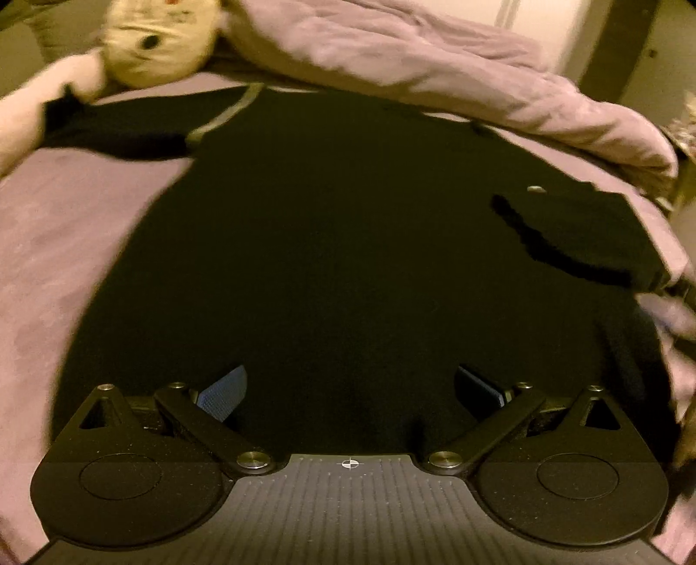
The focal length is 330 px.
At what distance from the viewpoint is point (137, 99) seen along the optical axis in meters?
0.42

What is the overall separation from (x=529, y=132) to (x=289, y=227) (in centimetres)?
58.0

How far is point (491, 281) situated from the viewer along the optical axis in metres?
0.28

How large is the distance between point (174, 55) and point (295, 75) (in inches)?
10.54

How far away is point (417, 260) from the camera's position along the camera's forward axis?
27.5 cm

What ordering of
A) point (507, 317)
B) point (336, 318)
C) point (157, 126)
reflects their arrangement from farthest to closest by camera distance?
point (157, 126), point (507, 317), point (336, 318)

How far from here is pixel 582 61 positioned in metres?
2.24

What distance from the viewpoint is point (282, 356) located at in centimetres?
19.7

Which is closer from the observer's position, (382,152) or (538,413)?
(538,413)

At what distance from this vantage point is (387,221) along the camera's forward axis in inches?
11.82

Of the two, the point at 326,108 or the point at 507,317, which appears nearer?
the point at 507,317

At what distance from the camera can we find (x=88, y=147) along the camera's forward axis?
337 millimetres

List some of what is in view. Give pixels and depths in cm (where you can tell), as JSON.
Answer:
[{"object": "cream plush toy", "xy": [157, 44], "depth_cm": 42.6}, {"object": "mauve fleece bedspread", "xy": [57, 244]}]

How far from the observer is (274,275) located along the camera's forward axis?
0.23 m

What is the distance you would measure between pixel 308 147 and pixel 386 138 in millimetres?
115

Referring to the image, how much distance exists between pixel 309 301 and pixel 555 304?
23.6 centimetres

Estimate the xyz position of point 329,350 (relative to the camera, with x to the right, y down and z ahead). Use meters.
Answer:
(-0.013, 0.042, 0.203)

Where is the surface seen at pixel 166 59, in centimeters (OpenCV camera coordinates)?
(-36.9, -45.5, 45.9)
